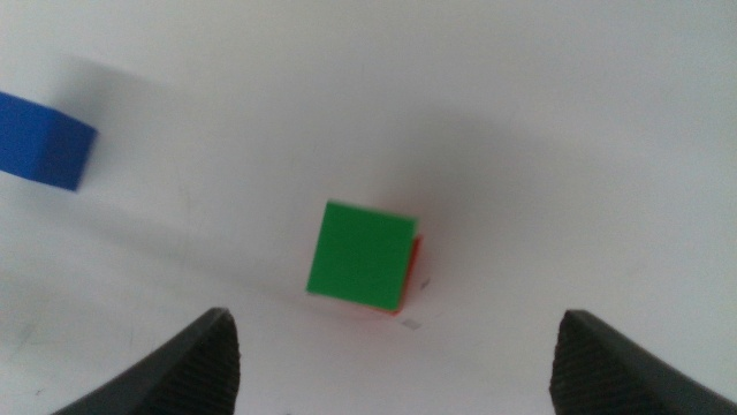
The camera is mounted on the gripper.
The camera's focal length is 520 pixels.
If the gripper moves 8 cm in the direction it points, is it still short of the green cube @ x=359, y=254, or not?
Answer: yep
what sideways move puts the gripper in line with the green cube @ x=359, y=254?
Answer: 0.010 m left
